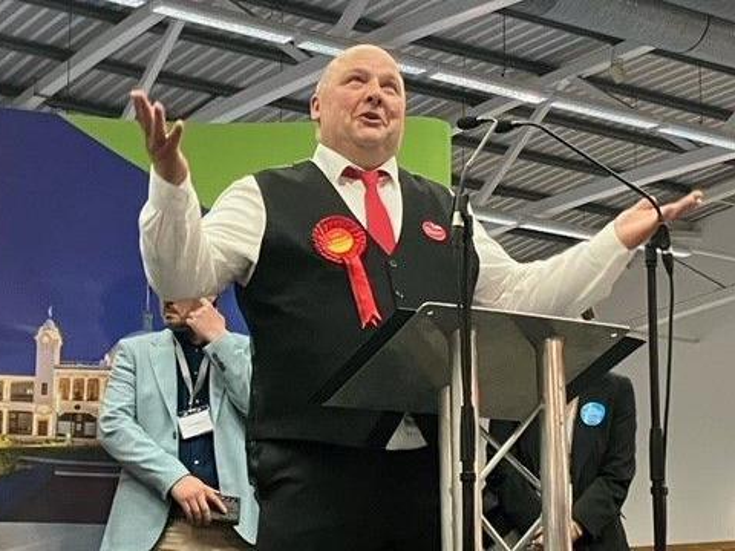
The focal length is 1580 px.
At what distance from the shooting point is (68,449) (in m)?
4.90

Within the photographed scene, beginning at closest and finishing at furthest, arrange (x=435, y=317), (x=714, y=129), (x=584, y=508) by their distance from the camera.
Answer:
(x=435, y=317)
(x=584, y=508)
(x=714, y=129)

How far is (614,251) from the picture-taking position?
2.47 m

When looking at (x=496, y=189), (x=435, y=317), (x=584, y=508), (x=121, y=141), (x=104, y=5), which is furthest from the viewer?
(x=496, y=189)

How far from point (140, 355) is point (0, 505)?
650mm

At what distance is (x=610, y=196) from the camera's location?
1563 cm

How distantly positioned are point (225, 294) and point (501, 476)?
5.14 ft

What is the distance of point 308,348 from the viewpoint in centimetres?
242

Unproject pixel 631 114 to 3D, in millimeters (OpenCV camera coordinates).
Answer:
(1913, -1171, 11524)

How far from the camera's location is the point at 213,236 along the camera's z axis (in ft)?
8.00

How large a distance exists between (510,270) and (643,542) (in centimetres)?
1480

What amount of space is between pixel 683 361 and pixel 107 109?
8045mm

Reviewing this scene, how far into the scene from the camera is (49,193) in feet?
16.7

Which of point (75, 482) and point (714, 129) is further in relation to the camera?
point (714, 129)

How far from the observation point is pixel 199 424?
4.64 m

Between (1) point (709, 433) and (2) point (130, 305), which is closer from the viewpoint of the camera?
(2) point (130, 305)

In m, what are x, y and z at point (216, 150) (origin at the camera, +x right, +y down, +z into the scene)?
(-0.50, -0.42, 5.28)

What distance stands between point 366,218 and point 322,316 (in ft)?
0.67

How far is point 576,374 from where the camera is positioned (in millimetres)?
2482

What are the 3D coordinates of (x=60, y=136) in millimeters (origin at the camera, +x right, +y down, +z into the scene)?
(-1005, -454, 5152)

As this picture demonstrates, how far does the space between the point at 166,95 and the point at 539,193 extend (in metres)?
4.55

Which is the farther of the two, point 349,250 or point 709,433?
point 709,433

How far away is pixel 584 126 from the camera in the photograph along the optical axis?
13.6m
